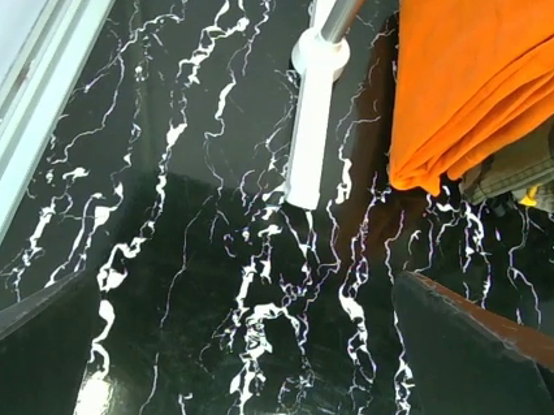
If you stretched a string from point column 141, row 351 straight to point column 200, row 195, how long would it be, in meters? Somewhere around 0.15 m.
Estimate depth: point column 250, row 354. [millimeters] Maybe 437 mm.
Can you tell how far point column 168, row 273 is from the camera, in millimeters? Looks like 450 mm.
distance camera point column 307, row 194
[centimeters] I'd estimate 48 cm.
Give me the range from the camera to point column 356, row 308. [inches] Somewhere near 19 in.
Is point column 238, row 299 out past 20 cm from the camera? yes
